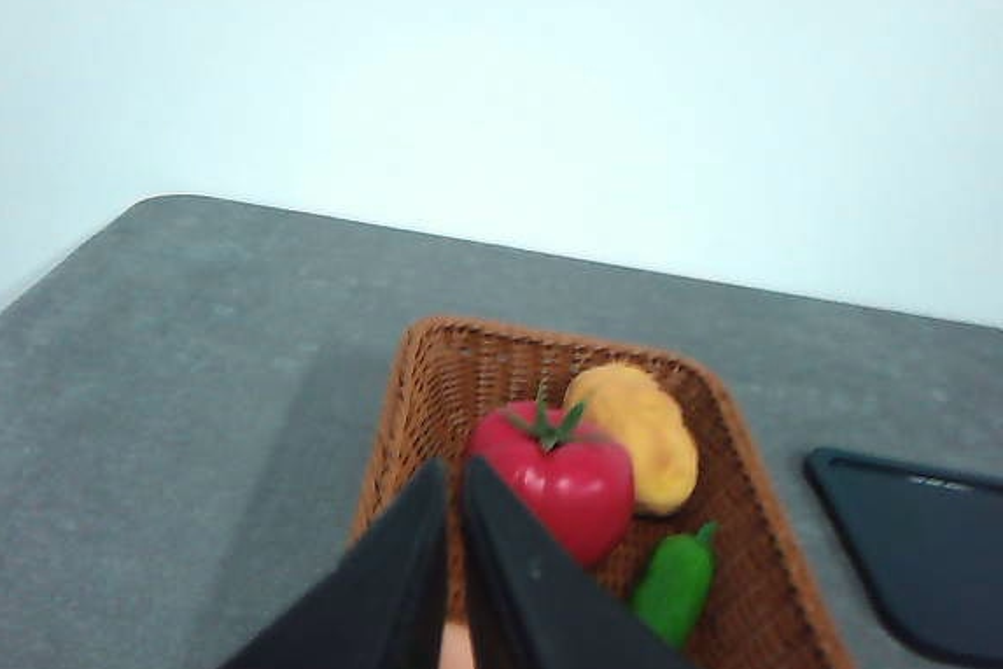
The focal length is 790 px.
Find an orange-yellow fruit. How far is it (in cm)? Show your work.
Location: (641, 431)
Opposite edges: (595, 366), (687, 499)
Span in the image = sqrt((687 - 595)**2 + (499 - 366)**2) = 162 px
True span ~ 8.8 cm
Depth = focal length * true span / span in the image = 790 * 8.8 / 162 = 42.9 cm
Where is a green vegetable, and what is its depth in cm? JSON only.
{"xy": [676, 584], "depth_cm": 35.5}
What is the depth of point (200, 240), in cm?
70.5
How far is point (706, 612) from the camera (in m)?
0.378
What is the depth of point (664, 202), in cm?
77.1
